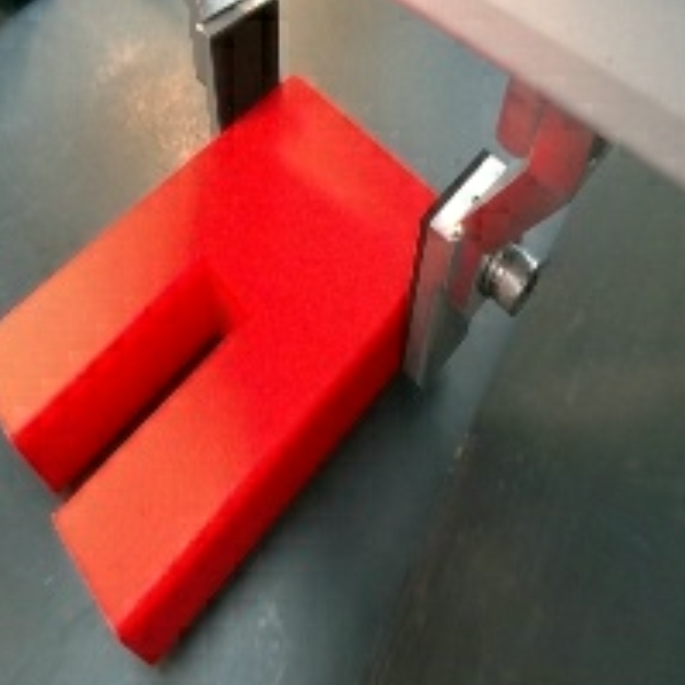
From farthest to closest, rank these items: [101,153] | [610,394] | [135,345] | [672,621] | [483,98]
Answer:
[483,98]
[101,153]
[135,345]
[610,394]
[672,621]

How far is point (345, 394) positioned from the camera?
5.11 inches

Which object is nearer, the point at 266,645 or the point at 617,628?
the point at 617,628

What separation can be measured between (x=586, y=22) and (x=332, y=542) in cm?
9.6

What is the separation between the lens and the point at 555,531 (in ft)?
0.325

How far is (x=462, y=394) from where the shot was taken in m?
0.147

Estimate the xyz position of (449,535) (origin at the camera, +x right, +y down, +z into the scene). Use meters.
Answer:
(0.022, 0.031, 0.115)

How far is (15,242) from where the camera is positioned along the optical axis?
0.518ft

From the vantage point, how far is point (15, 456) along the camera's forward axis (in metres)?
0.131

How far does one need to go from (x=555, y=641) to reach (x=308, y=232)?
0.091 meters

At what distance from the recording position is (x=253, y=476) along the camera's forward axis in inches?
4.56

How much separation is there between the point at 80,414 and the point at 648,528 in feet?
0.397

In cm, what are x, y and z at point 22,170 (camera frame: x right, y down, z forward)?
(-10.6, -4.3, 17.0)

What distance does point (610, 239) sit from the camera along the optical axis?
0.467ft

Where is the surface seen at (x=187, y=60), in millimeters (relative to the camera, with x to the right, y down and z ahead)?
(-56, -77, 192)

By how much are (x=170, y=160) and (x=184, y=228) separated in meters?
0.044

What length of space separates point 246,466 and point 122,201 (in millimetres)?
89

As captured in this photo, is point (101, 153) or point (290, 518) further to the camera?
point (101, 153)

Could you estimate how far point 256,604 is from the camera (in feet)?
0.397

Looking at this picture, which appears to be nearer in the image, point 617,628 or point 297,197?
point 617,628

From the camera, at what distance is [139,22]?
0.667 feet

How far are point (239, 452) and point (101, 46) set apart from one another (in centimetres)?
14.6

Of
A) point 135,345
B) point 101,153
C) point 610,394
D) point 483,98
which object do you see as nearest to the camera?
point 610,394
